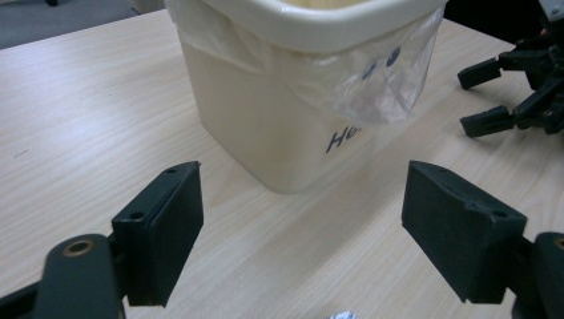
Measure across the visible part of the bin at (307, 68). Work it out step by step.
Actual size: about 17.7 cm
Opposite edges: (194, 96), (417, 96)
Apparent size = 417 - 194 = 223 px
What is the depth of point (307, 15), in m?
0.123
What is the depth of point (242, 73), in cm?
17.3
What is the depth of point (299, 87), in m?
0.149
